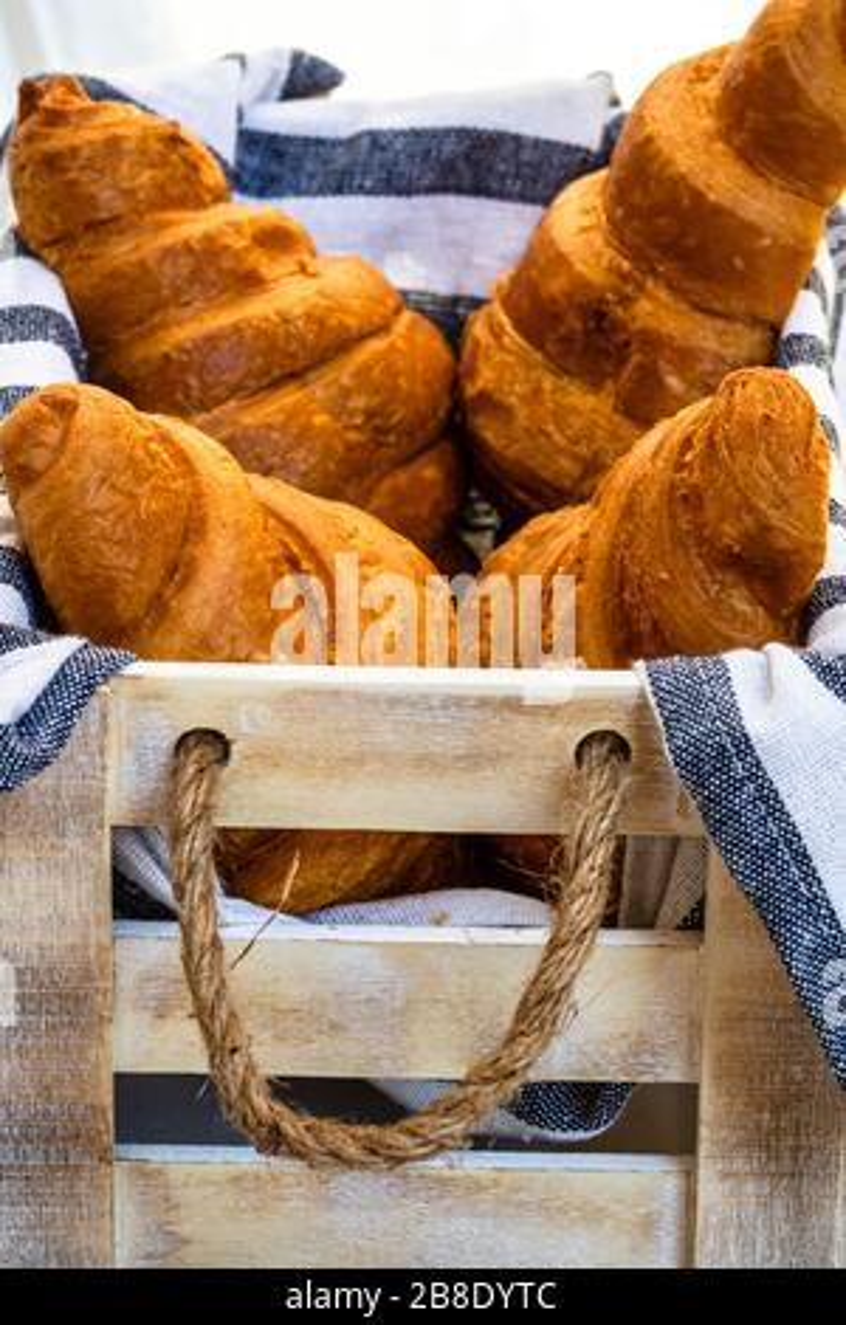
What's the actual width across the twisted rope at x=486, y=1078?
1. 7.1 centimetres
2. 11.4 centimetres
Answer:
2
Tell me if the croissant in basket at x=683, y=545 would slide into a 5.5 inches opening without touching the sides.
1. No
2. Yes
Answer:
2
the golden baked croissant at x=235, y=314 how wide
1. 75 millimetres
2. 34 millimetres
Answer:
1
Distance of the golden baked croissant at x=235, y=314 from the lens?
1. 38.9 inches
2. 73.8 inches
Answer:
1
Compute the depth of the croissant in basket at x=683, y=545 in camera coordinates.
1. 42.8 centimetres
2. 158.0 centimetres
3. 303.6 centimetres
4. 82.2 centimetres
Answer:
4
